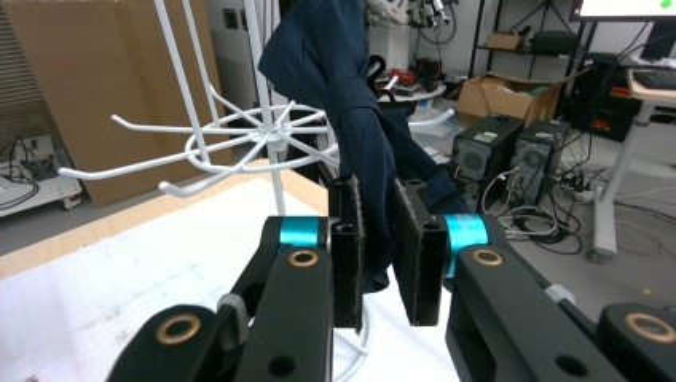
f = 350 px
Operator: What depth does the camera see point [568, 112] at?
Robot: 231.5 centimetres
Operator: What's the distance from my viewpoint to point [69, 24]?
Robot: 142.3 centimetres
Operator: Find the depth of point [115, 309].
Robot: 35.4 centimetres
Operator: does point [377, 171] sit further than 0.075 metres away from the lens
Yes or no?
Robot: yes
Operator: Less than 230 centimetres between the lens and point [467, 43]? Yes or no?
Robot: no
